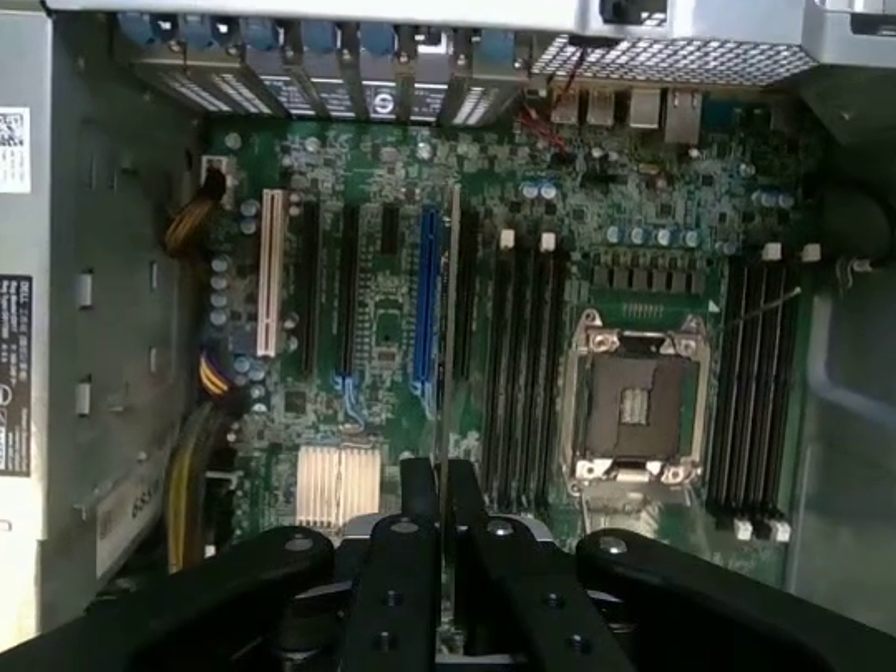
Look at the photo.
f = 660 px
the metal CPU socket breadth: 0.077 metres
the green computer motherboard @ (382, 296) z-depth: 0.349 metres
